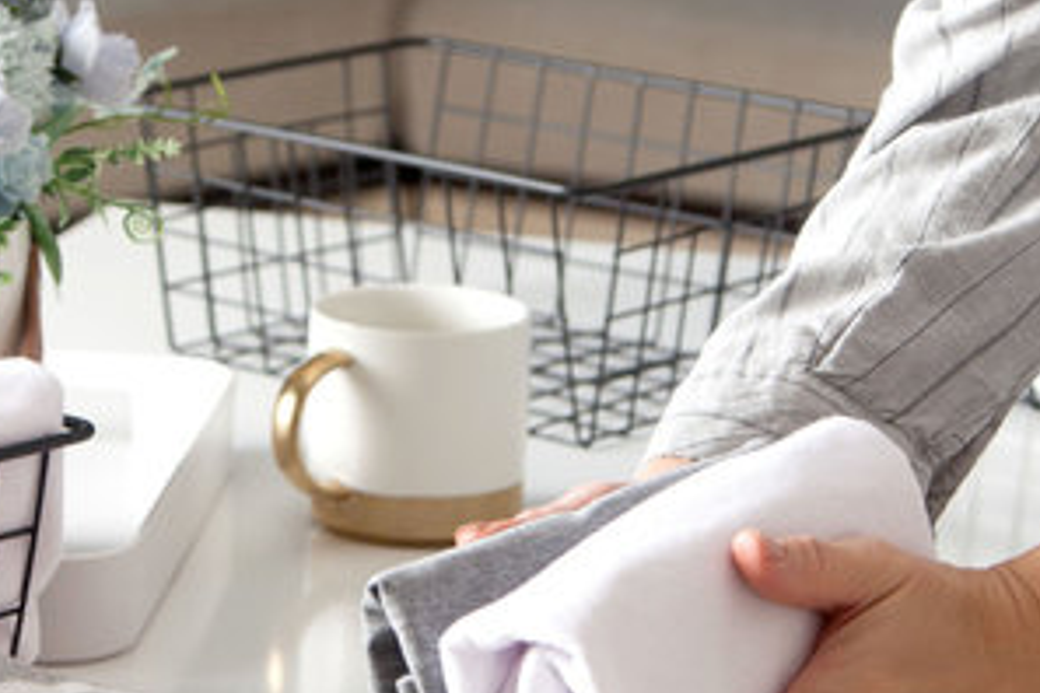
Say the depth of the white ceramic mug at (407, 411).
A) 1.55 m B) 0.92 m C) 0.55 m
A) 1.55 m
how far is it the white plastic tray at (131, 491) to the white ceramic mug at (407, 411)
A) 0.12 m B) 0.19 m C) 0.32 m
A) 0.12 m
Along the viewing direction, how far away is the white plastic tray at (131, 491)?
A) 0.75 m B) 1.51 m
B) 1.51 m
What distance is the point at (912, 638) from the camera at?
A) 1.24 m B) 2.15 m C) 0.72 m D) 0.42 m
A) 1.24 m
Could you estimate how far the point at (884, 211) is from the camera?
A) 2.66 m B) 1.45 m
B) 1.45 m
Tell me how far into the scene the point at (954, 22) sits, measured from the camera.
A) 6.21 m B) 2.40 m C) 3.86 m D) 1.49 m
D) 1.49 m
